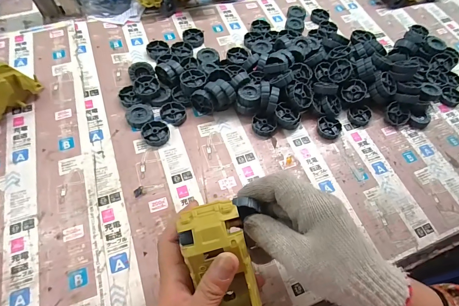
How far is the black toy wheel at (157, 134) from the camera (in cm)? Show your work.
Edges: (140, 133), (170, 133)
Real size ≈ 4.3 cm
Apparent size = 170 − 140 = 30 px
Focal length ≈ 280 px
Depth = focal length × real size / apparent size = 280 × 4.3 / 30 = 40.1 cm
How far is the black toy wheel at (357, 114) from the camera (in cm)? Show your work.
Edges: (347, 115), (371, 115)
Real size ≈ 4.1 cm
Apparent size = 371 − 347 = 24 px
Depth = focal length × real size / apparent size = 280 × 4.1 / 24 = 47.8 cm
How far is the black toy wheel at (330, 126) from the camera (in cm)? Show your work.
Edges: (316, 128), (341, 128)
Real size ≈ 4.0 cm
Apparent size = 341 − 316 = 25 px
Depth = focal length × real size / apparent size = 280 × 4.0 / 25 = 44.8 cm
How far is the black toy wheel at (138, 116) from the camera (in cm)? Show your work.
Edges: (125, 116), (154, 116)
Real size ≈ 4.3 cm
Apparent size = 154 − 125 = 29 px
Depth = focal length × real size / apparent size = 280 × 4.3 / 29 = 41.5 cm
